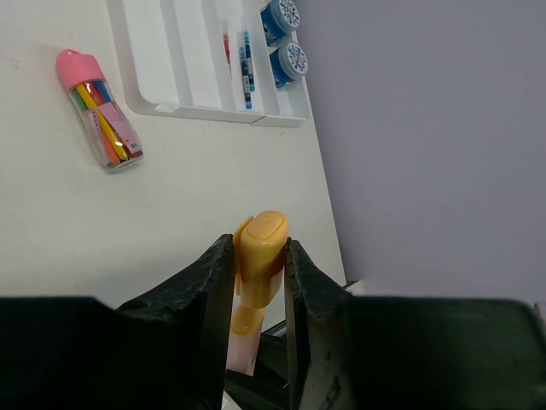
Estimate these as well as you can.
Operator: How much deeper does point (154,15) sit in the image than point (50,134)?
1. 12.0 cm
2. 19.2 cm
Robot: 1. 12.0 cm
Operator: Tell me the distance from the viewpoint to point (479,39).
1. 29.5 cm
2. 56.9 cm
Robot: 2. 56.9 cm
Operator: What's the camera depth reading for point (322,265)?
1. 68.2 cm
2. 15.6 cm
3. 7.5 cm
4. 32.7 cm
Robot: 1. 68.2 cm
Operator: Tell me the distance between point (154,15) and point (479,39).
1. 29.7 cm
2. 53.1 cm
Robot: 2. 53.1 cm
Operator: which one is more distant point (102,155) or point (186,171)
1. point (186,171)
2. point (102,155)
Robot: 1. point (186,171)
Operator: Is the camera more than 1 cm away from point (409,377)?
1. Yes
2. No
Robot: 1. Yes
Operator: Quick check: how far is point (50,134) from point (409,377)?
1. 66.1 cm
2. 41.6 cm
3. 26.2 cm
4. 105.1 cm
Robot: 2. 41.6 cm
